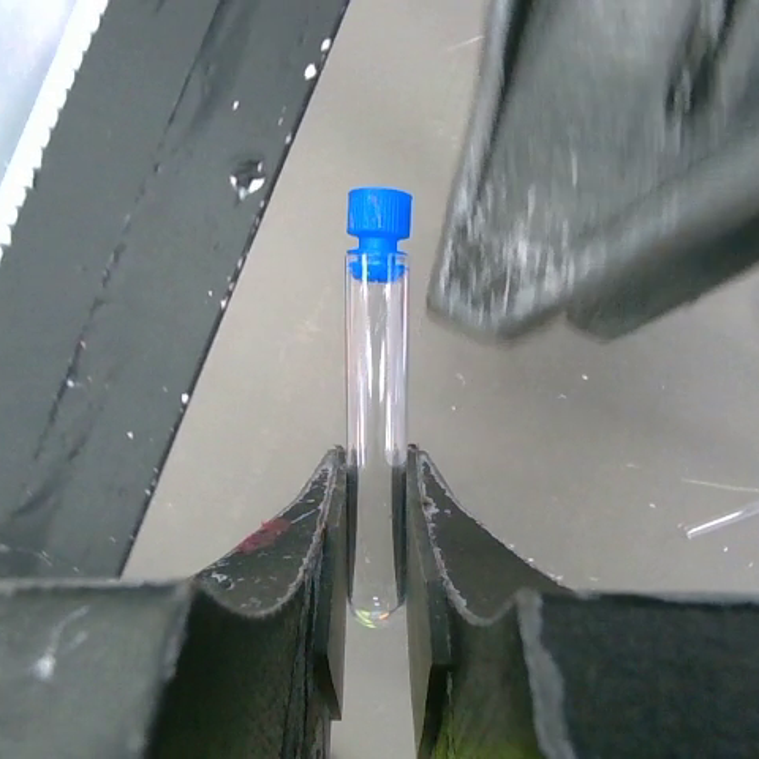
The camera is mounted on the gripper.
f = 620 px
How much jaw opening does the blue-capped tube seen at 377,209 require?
0.5 in
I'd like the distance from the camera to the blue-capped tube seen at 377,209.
4.6 in
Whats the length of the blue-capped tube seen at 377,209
3.4 in
